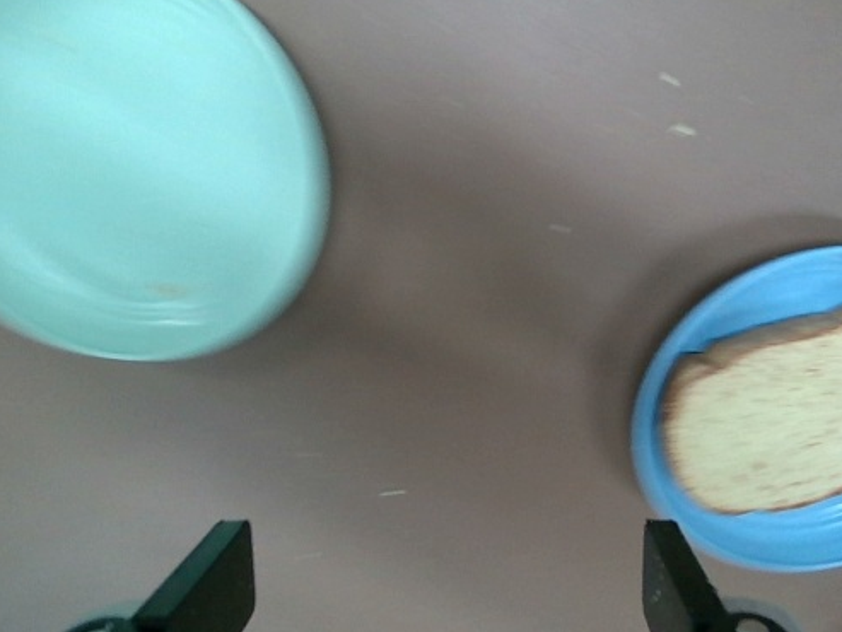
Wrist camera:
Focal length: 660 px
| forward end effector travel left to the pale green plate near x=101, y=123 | 5.7 in |
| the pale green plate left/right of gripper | left |
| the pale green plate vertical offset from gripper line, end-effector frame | up by 4.8 in |
